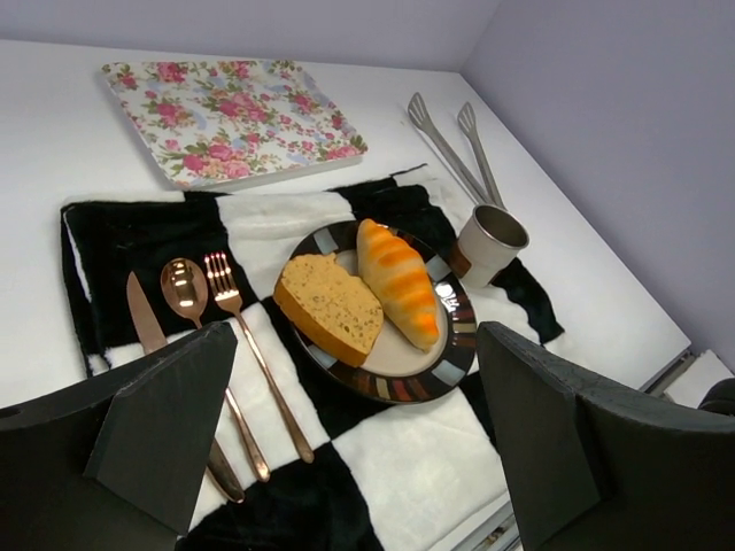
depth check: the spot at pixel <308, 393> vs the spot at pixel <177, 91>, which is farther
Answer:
The spot at pixel <177, 91>
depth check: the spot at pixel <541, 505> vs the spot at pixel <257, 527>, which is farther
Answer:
The spot at pixel <257, 527>
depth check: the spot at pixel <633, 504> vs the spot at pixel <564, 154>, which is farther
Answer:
The spot at pixel <564, 154>
